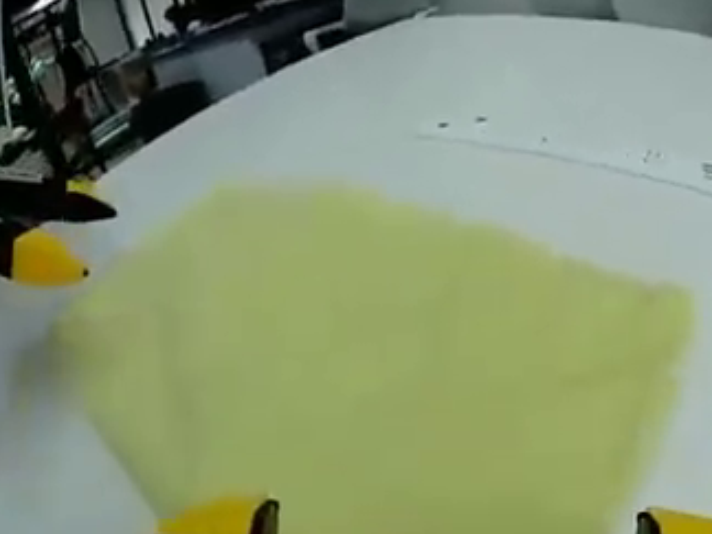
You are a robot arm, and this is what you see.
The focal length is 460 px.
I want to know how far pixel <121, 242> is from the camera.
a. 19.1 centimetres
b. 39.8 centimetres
b
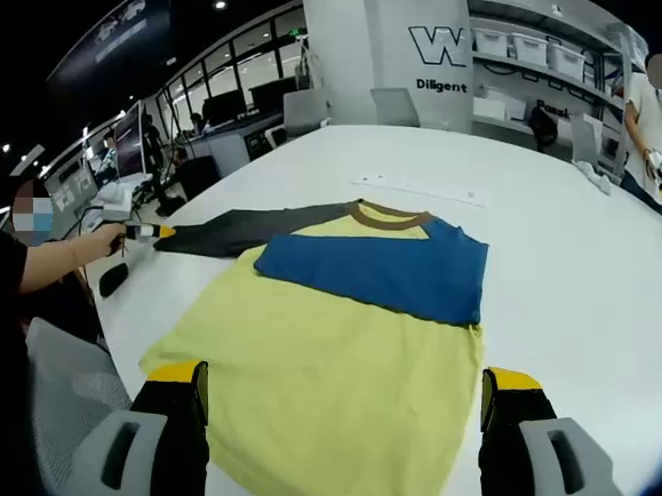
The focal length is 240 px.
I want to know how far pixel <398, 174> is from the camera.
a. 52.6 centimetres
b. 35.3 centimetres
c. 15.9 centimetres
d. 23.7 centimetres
a
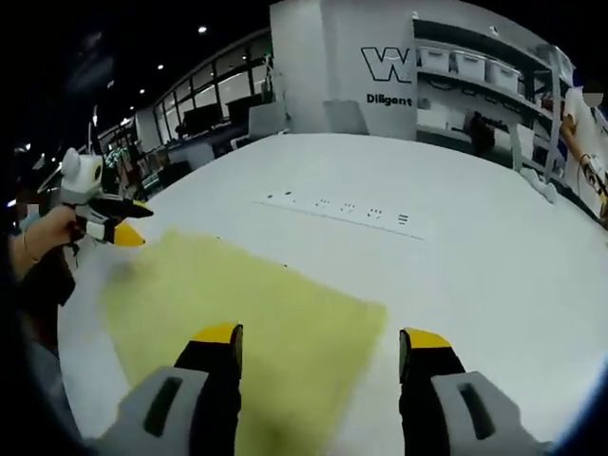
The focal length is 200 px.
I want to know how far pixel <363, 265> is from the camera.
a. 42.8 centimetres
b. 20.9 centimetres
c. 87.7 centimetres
b
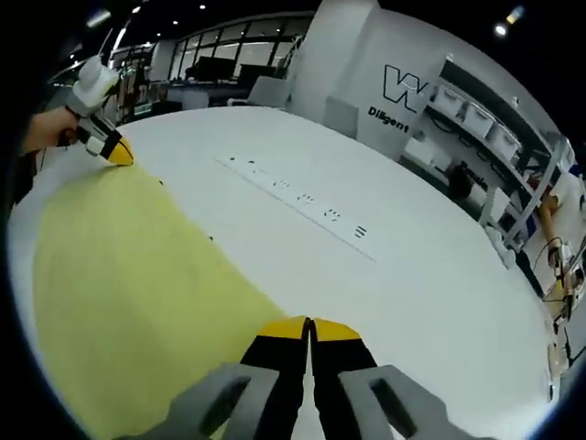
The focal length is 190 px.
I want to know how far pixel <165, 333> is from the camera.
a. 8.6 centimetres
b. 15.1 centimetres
a
